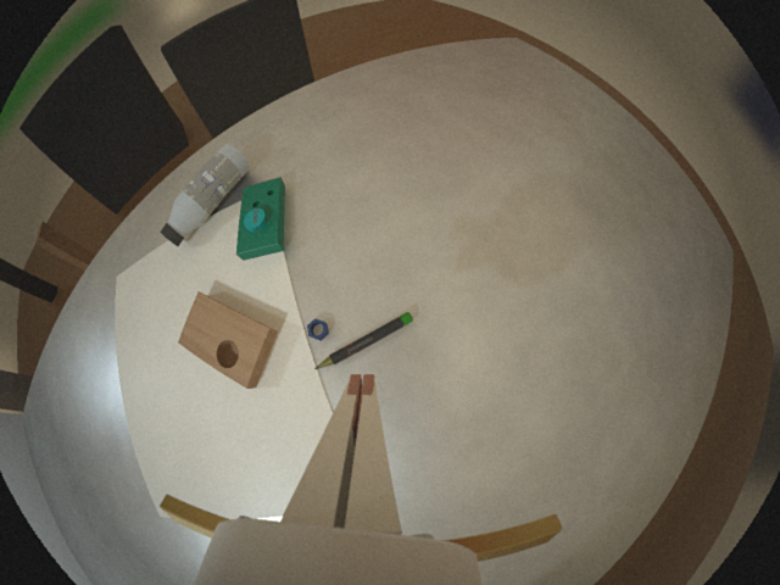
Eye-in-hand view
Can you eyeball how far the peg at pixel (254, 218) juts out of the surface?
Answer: Approximately 0.3 inches.
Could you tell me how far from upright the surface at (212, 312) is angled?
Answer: Approximately 90 degrees.
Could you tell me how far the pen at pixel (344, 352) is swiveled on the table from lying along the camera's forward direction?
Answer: Approximately 62 degrees.
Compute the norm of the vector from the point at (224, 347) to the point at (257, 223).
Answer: Approximately 4.8 inches.
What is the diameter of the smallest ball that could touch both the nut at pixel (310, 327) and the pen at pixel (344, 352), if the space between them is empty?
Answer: Approximately 0.6 inches.
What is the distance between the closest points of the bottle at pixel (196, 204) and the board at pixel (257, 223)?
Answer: Approximately 0.8 inches.
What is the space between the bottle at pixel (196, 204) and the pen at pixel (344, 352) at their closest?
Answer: Approximately 8.2 inches.
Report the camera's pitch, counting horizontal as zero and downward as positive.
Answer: Approximately 73 degrees.
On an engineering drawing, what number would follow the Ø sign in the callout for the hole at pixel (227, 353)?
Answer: Approximately 1.0 inches.
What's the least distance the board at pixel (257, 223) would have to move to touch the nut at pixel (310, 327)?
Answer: Approximately 3.1 inches.
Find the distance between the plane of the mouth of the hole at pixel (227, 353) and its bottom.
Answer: Approximately 0.6 inches.
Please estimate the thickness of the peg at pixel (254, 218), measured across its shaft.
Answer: Approximately 0.9 inches.
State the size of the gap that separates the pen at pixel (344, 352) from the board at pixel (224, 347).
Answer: Approximately 1.8 inches.
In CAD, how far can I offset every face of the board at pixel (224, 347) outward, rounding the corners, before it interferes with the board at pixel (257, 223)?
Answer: Approximately 1.9 inches.
